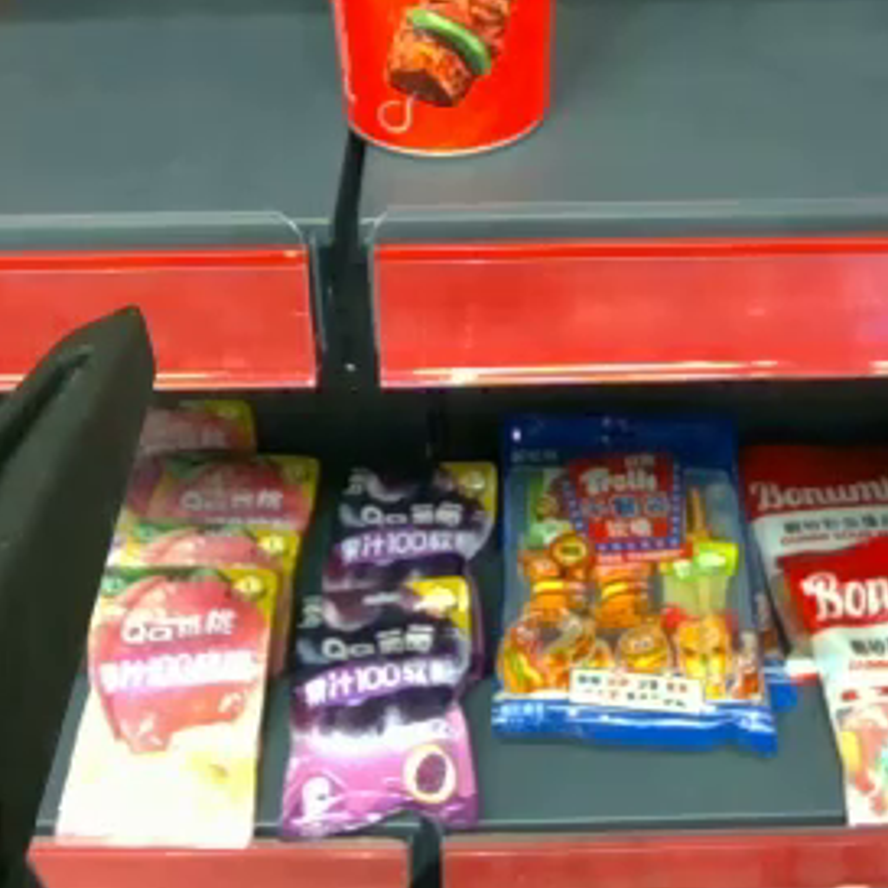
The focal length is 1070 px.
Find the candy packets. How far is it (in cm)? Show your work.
Pixel: (639, 593)
Endpoints: (508, 574), (762, 587)
Apparent size = √((762 − 508)² + (587 − 574)²) = 254 px
True size ≈ 15.6 cm
Depth = focal length × true size / apparent size = 1070 × 15.6 / 254 = 65.7 cm
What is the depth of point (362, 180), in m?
0.32
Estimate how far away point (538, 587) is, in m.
0.65
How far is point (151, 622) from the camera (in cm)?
63.6
